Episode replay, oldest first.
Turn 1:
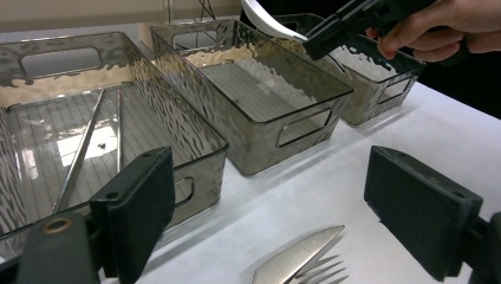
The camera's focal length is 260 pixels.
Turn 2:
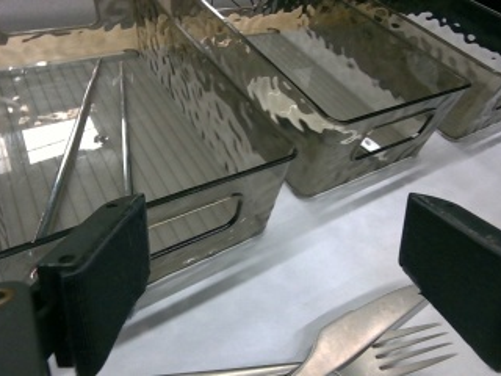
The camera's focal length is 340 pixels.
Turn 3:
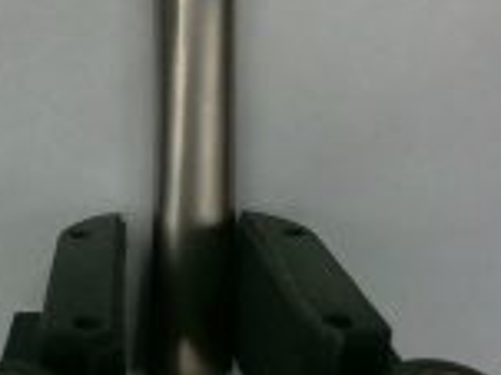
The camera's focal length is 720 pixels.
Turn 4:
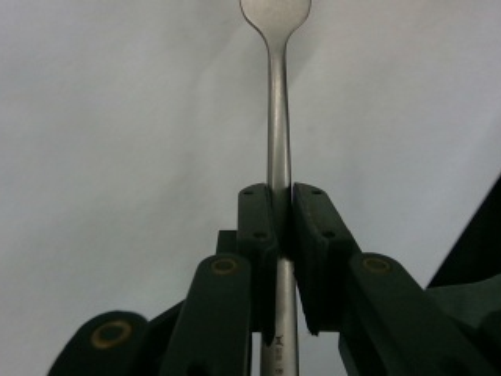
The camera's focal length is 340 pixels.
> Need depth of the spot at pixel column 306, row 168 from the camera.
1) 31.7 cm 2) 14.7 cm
2
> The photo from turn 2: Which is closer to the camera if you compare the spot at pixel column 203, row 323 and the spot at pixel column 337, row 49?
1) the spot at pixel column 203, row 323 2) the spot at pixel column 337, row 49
1
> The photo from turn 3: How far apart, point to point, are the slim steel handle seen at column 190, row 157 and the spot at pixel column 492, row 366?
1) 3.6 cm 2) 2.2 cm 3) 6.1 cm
3
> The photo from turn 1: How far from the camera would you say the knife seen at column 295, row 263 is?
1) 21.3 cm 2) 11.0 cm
1
